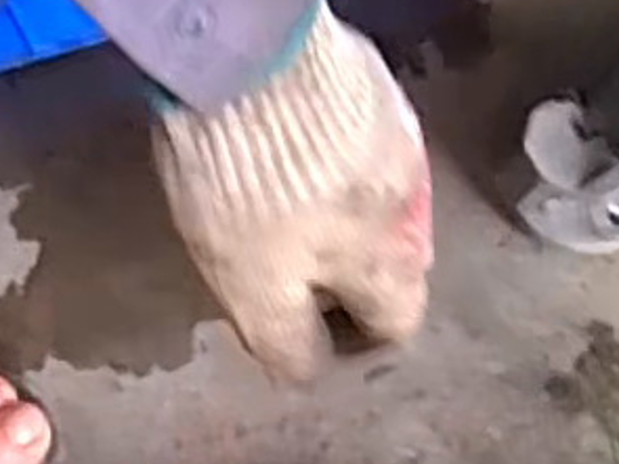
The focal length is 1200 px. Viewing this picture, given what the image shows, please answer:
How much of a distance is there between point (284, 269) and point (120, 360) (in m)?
0.246

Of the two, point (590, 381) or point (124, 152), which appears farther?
point (124, 152)

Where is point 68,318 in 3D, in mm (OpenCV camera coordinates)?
(-120, 44, 610)

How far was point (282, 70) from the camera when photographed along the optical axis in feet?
1.106

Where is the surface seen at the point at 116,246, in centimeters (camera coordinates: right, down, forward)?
(-9.8, 0.8, 62.7)

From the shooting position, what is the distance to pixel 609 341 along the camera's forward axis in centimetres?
56.8

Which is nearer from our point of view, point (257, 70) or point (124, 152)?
point (257, 70)

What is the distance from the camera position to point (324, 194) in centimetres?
35.7

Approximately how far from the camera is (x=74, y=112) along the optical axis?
0.668 metres

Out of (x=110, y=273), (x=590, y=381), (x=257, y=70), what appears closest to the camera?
(x=257, y=70)

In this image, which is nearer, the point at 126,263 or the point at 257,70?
the point at 257,70

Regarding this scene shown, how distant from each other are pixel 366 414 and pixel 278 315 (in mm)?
192

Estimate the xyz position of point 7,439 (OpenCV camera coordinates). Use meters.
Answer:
(-0.133, 0.092, 0.538)

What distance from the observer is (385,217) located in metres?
0.372

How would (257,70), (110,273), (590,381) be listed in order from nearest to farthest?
(257,70) < (590,381) < (110,273)

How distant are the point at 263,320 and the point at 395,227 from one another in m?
0.052

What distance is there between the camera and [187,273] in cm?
60.9

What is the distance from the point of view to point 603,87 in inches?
21.48

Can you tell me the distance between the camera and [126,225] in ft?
2.075

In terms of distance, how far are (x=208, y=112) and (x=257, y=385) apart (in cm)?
26.9

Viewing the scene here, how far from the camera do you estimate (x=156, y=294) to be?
1.993ft

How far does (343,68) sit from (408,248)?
63mm

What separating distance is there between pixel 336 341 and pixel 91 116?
0.901ft
